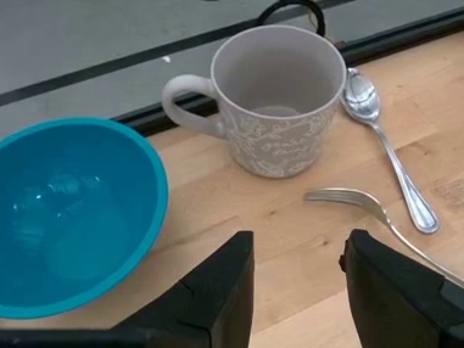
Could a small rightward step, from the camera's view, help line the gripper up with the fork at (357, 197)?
yes
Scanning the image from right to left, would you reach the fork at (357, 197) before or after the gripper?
before
